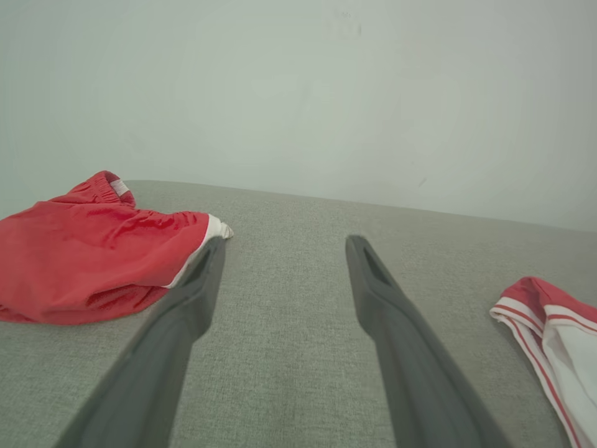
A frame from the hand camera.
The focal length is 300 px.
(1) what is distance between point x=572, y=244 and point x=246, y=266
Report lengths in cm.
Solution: 45.4 centimetres
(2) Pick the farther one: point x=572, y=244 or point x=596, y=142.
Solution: Point x=596, y=142
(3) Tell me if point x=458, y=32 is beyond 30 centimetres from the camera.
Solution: Yes
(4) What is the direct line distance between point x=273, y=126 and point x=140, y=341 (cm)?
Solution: 55.2 centimetres
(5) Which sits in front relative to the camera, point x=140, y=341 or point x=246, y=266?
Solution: Point x=140, y=341
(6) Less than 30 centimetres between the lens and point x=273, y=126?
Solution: No
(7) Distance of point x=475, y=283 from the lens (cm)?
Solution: 30.1 centimetres
